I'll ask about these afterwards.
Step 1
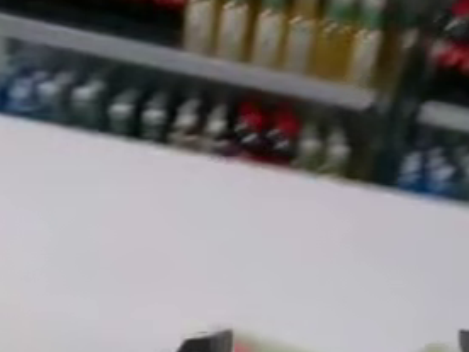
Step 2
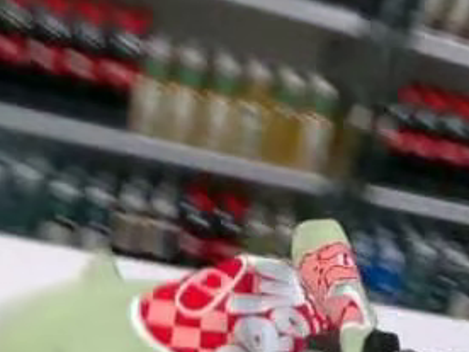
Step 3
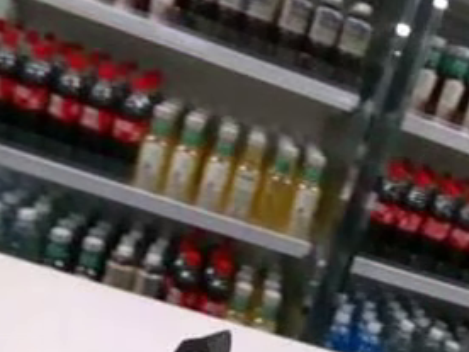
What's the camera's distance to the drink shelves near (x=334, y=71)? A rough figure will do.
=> 1294 mm
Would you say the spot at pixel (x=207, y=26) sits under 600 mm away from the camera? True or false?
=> false
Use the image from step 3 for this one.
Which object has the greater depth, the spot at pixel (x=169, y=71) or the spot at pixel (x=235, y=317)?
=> the spot at pixel (x=169, y=71)
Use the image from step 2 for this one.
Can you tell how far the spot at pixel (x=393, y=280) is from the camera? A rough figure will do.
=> 1302 mm
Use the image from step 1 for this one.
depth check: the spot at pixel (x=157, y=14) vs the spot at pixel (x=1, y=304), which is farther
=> the spot at pixel (x=157, y=14)
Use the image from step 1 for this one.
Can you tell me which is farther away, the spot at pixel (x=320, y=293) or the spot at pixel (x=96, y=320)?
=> the spot at pixel (x=320, y=293)
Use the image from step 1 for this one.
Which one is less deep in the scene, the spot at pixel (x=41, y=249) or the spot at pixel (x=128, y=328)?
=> the spot at pixel (x=128, y=328)
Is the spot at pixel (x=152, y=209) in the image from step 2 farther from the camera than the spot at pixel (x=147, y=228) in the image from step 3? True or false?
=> false
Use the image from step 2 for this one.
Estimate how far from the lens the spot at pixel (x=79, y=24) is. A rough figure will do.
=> 1202 mm
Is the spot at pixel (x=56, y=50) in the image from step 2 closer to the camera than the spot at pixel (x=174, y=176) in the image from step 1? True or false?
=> false
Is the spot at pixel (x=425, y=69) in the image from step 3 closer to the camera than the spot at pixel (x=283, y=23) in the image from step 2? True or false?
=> true
